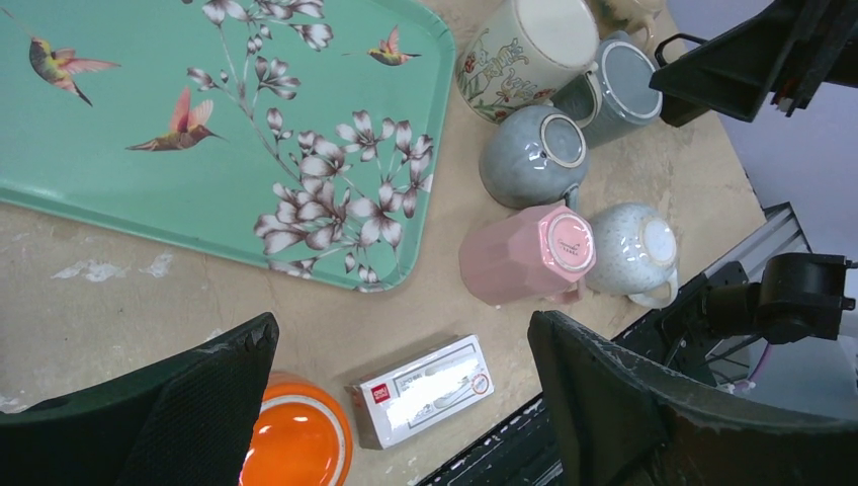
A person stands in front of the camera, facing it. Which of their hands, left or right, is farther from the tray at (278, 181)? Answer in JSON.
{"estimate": "left"}
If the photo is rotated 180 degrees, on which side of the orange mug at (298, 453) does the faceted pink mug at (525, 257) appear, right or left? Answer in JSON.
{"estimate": "left"}
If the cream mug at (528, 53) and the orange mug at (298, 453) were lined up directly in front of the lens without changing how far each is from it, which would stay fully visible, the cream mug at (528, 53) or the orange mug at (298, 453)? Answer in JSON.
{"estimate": "the orange mug"}
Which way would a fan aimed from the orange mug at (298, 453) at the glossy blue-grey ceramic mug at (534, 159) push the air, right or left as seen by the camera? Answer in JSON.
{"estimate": "right"}
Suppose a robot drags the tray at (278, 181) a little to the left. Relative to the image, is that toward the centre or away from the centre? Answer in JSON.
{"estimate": "away from the centre"}
